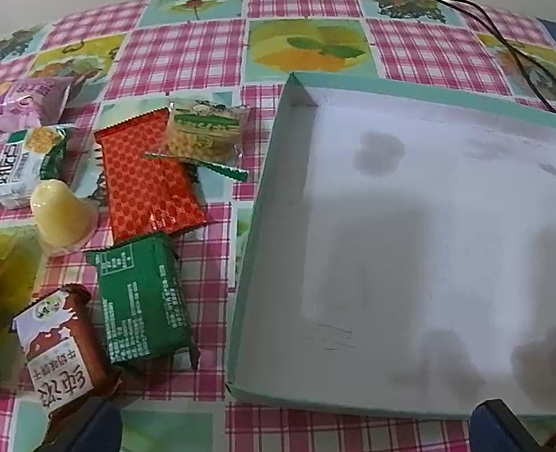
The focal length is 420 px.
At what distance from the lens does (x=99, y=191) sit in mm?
278

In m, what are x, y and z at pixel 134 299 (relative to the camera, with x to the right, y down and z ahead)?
(-0.072, 0.035, 0.198)

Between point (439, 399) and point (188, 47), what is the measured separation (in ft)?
1.183

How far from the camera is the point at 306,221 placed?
250 mm

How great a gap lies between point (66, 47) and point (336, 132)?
32.9 cm

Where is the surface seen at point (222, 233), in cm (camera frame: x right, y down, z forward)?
(-3.3, 0.4, 25.0)

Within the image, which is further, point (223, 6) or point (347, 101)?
point (223, 6)

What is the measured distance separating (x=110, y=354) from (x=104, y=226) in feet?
0.348

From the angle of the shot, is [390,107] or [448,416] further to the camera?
[390,107]

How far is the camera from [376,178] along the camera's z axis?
27.0 cm

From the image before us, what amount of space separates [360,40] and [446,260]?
0.810ft

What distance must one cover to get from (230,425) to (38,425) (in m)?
0.107

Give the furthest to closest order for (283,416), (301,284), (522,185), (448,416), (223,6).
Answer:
(223,6) → (522,185) → (301,284) → (283,416) → (448,416)

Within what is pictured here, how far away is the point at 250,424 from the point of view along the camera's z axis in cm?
18.4

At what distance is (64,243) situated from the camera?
245 mm

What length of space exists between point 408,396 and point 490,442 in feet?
0.359

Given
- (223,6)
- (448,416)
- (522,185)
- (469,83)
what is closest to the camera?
(448,416)

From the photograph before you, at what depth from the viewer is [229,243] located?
0.246m

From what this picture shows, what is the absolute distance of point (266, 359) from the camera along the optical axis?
202 mm

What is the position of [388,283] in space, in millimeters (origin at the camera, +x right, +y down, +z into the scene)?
(61, 31, 225)

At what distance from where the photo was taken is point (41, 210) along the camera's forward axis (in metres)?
0.229

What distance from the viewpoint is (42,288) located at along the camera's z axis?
0.763ft

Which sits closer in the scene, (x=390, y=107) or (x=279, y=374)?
(x=279, y=374)
